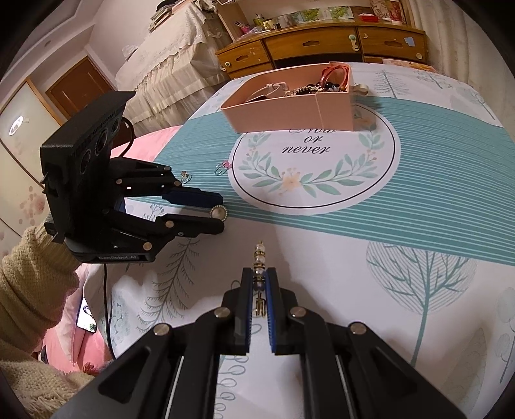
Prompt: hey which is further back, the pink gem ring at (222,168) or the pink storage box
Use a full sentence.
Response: Between the pink gem ring at (222,168) and the pink storage box, the object deeper in the scene is the pink gem ring.

